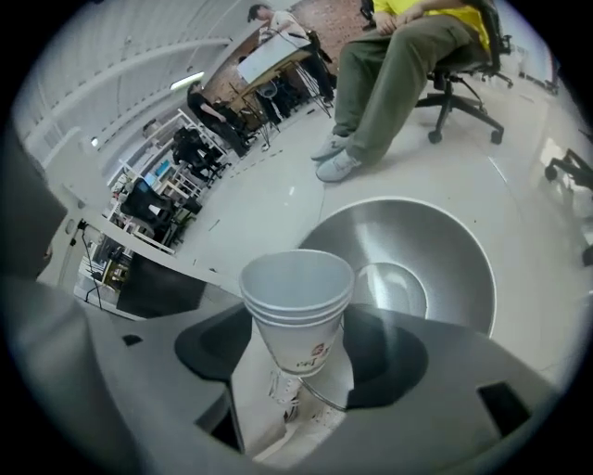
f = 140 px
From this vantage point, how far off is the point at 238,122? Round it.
About 221 cm.
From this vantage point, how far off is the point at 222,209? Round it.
About 135 cm.
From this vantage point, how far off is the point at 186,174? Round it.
About 269 cm.
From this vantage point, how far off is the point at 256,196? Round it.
About 104 cm.
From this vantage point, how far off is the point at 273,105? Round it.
About 221 cm.
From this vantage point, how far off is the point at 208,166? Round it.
About 220 cm.
